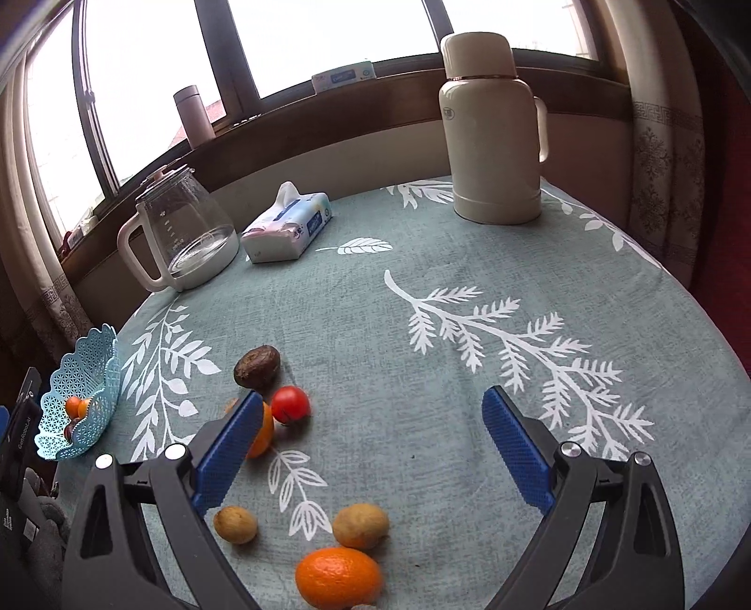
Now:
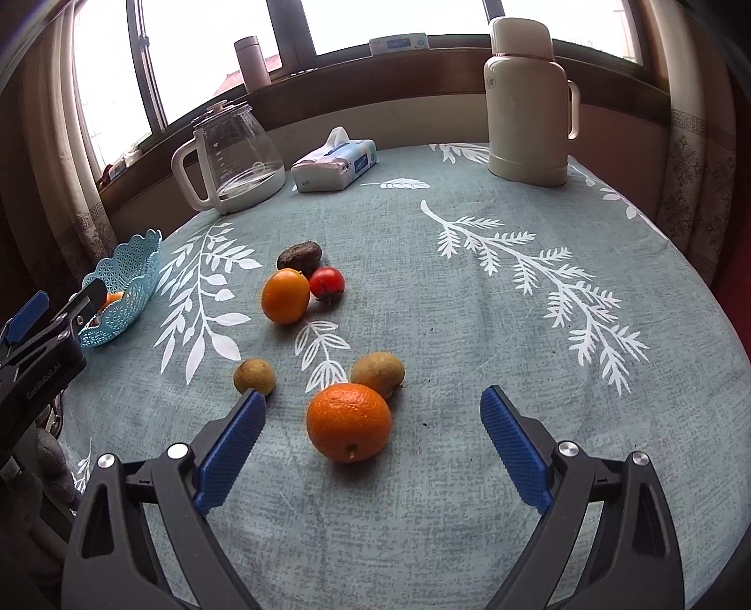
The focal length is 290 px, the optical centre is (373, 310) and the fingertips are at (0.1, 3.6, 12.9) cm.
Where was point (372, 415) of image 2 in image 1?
[361, 586]
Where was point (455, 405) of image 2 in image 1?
[448, 544]
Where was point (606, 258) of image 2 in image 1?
[601, 315]
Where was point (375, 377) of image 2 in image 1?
[358, 538]
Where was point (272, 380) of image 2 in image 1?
[253, 528]
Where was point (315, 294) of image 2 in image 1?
[279, 421]
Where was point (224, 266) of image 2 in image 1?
[183, 369]
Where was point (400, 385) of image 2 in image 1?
[385, 535]
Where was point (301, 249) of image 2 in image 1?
[257, 360]
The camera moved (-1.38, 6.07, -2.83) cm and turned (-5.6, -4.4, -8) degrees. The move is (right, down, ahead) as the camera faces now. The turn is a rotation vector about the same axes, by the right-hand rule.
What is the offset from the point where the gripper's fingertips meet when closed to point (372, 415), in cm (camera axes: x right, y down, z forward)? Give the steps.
In image 1: (361, 586)
Lens distortion: too large to triangulate
Depth by eye ≈ 11.9 cm
Right of the camera ≈ 0.0 cm
Down from the camera ≈ 4.6 cm
Offset = (right, down, depth) - fingertips = (0.0, 4.6, 11.9) - (0.1, 3.6, 12.9) = (-0.1, 1.0, -1.0) cm
Is that point where the fingertips would close? yes
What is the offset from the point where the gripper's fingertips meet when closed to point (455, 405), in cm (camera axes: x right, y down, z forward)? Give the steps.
In image 1: (448, 544)
Lens distortion: too large to triangulate
Depth by eye ≈ 14.3 cm
Right of the camera ≈ 4.4 cm
Down from the camera ≈ 5.1 cm
Offset = (right, down, depth) - fingertips = (4.4, 5.1, 14.3) - (0.1, 3.6, 12.9) = (4.3, 1.5, 1.4) cm
Is that point where the fingertips would close? maybe
